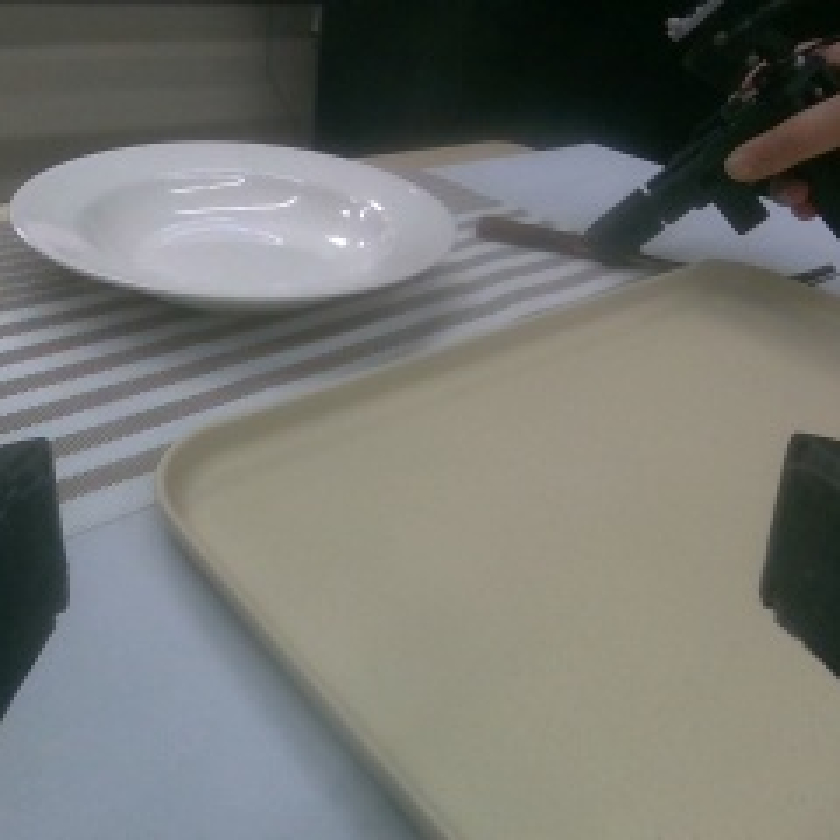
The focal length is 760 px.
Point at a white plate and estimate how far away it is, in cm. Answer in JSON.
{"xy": [218, 225], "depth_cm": 42.3}
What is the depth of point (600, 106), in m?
1.18
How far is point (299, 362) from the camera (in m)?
0.32
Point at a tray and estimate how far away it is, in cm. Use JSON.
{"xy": [474, 526], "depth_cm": 24.1}
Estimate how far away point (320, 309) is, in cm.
36.5
